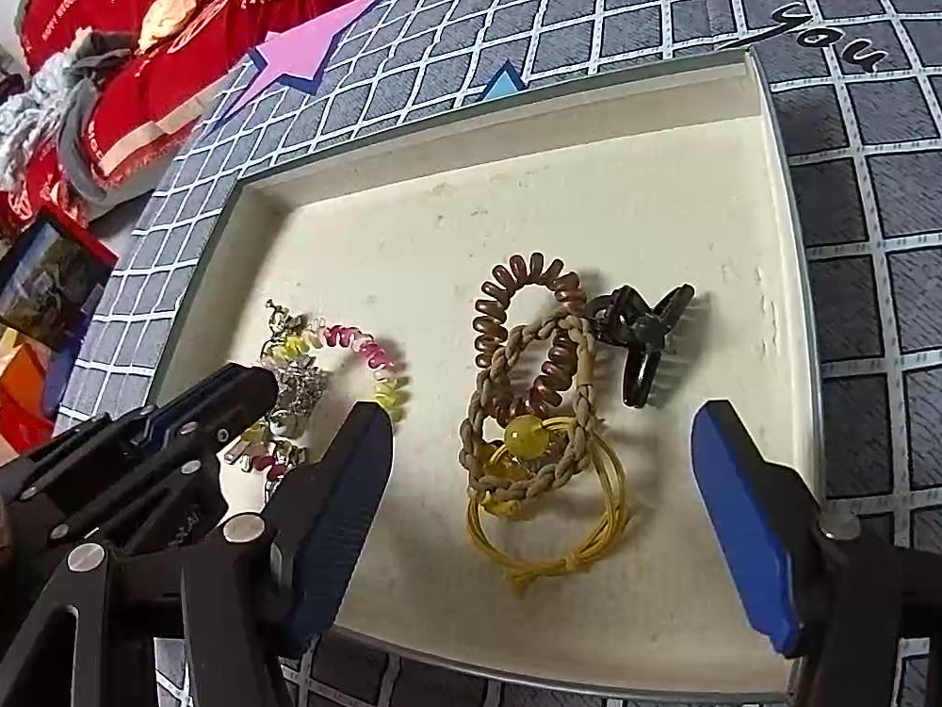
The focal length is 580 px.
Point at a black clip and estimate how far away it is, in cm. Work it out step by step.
Pixel: (620, 319)
Edge pixels: (584, 312), (664, 347)
Span in the image = √((664 - 584)² + (347 - 312)²) = 87 px
Physical span ≈ 2.8 cm
Depth = focal length × physical span / span in the image = 580 × 2.8 / 87 = 18.7 cm
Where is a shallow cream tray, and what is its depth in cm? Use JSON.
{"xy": [651, 178], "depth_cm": 22.8}
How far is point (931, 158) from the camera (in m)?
0.182
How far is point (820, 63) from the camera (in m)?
0.227
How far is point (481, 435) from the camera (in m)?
0.180
